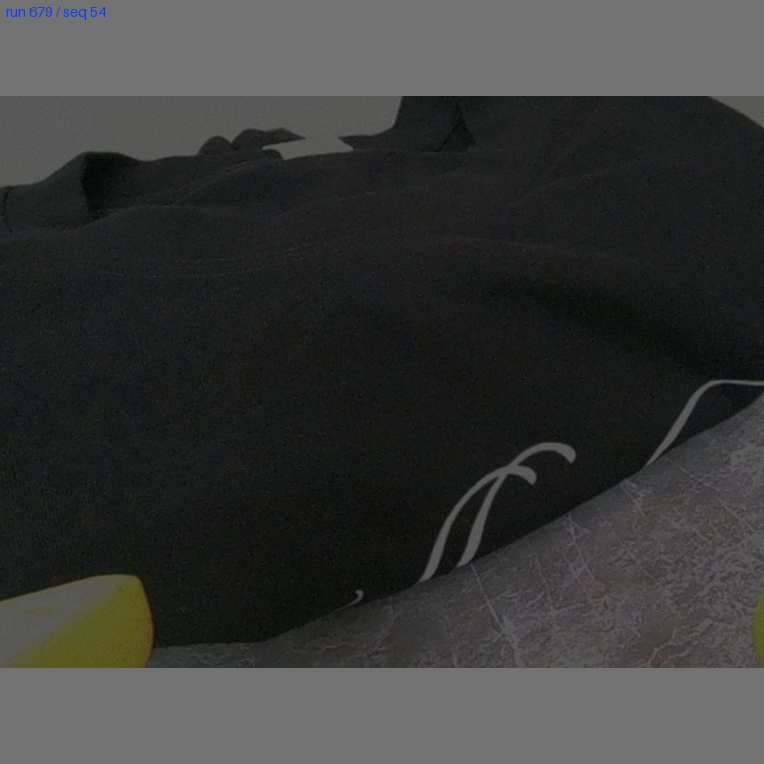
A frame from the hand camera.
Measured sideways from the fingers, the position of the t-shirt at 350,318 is 2.4 centimeters left.
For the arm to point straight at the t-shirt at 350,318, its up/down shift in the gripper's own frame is 2.1 centimeters up.
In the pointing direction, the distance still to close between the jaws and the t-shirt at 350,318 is 6.9 centimeters.
